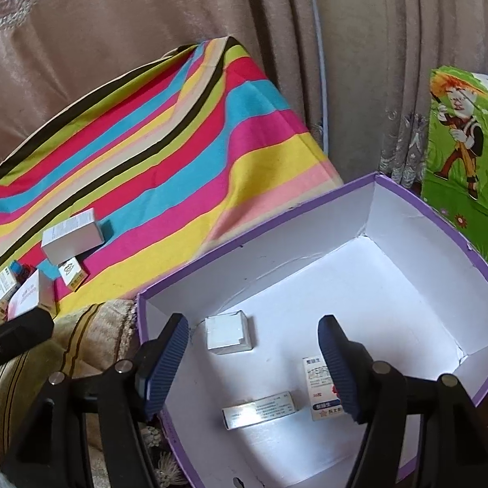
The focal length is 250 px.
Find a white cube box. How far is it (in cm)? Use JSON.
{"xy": [228, 334], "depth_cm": 26.0}
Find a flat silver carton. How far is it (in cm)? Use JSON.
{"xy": [260, 409], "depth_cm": 21.0}
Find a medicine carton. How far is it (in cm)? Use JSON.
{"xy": [321, 389], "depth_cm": 20.4}
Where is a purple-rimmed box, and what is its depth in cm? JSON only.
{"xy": [432, 227], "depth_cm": 21.5}
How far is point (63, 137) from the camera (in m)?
0.50
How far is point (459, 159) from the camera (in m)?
0.33
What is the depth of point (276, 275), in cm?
30.9
